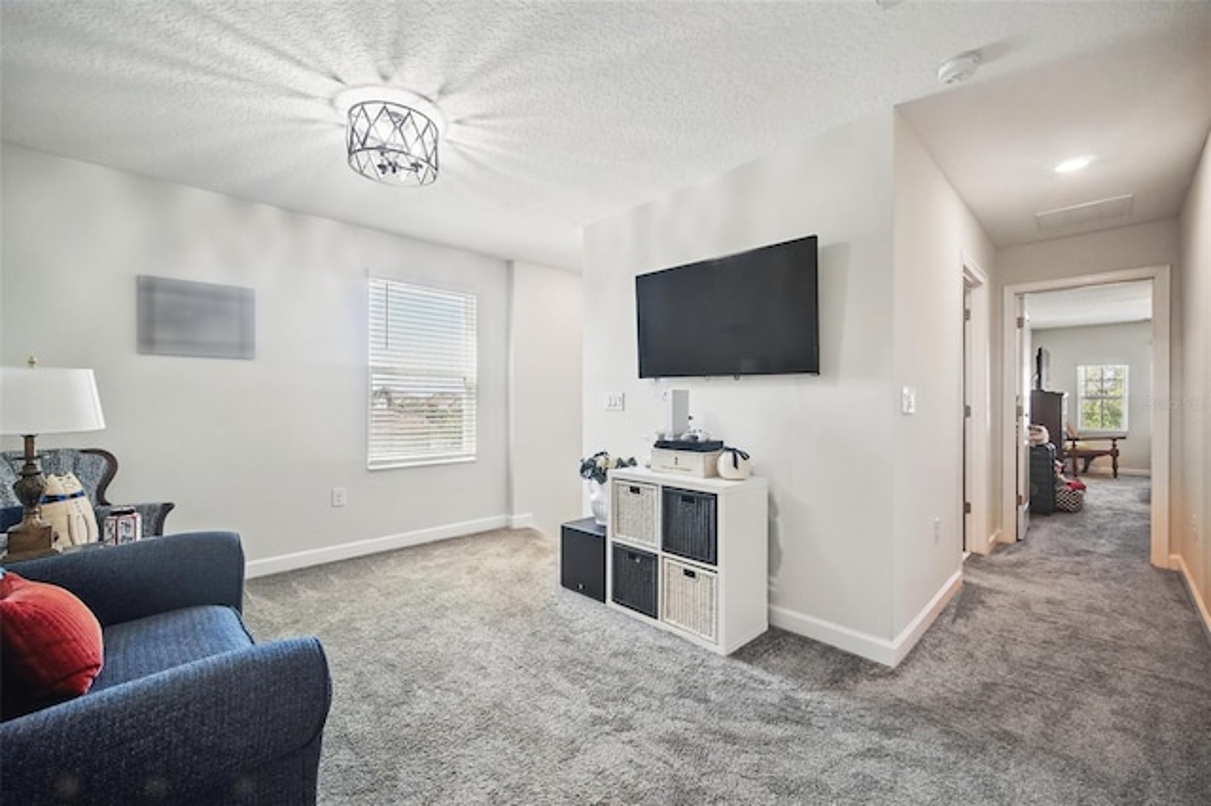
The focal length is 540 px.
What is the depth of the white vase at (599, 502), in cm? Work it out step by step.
Edges: (598, 481), (598, 524)
Physical size ≈ 25.5 cm
Apparent size = 524 - 481 = 43 px
Depth = focal length × physical size / apparent size = 540 × 25.5 / 43 = 320.2 cm
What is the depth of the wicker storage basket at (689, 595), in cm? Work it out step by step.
Edges: (664, 559), (716, 642)
Physical size ≈ 46.1 cm
Apparent size = √((716 - 664)² + (642 - 559)²) = 98 px
Depth = focal length × physical size / apparent size = 540 × 46.1 / 98 = 254.0 cm
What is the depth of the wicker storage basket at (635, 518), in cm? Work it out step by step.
Edges: (635, 483), (635, 543)
Physical size ≈ 31.4 cm
Apparent size = 543 - 483 = 60 px
Depth = focal length × physical size / apparent size = 540 × 31.4 / 60 = 282.6 cm
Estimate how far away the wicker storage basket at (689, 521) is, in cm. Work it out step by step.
Edges: (690, 490), (690, 560)
Physical size ≈ 33.0 cm
Apparent size = 560 - 490 = 70 px
Depth = focal length × physical size / apparent size = 540 × 33.0 / 70 = 254.6 cm
